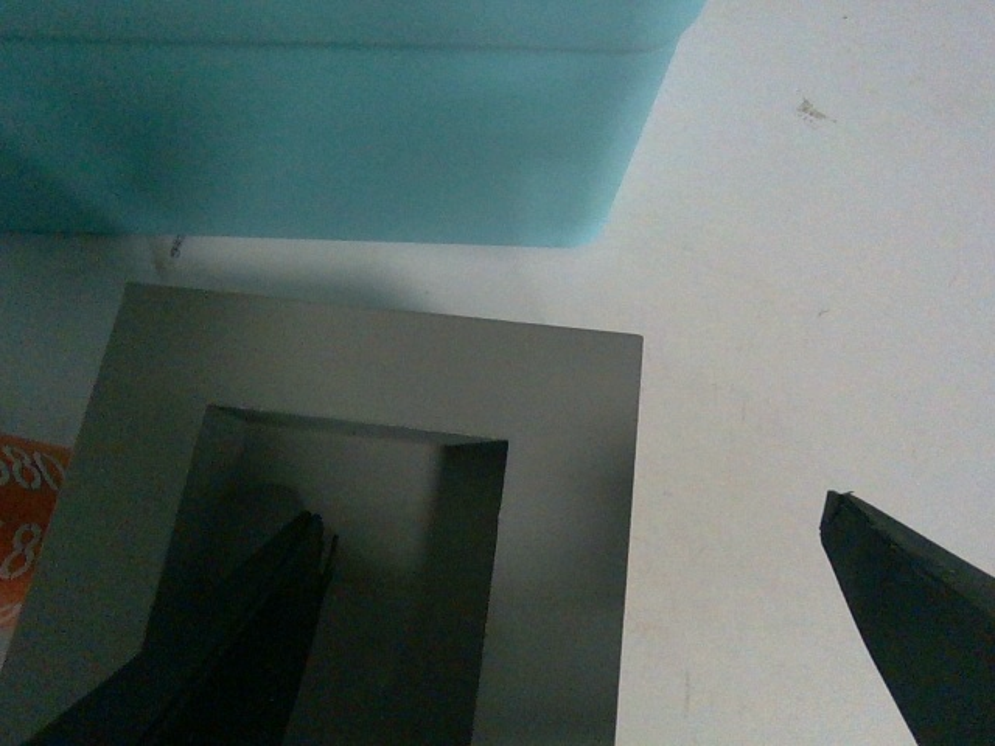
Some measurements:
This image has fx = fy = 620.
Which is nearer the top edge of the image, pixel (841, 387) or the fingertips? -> pixel (841, 387)
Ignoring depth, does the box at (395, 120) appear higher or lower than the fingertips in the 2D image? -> higher
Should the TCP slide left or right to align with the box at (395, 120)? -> left
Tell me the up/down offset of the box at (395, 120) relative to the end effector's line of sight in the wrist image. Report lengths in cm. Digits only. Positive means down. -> -5.2
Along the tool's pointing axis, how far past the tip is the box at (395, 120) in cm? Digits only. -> 6.8
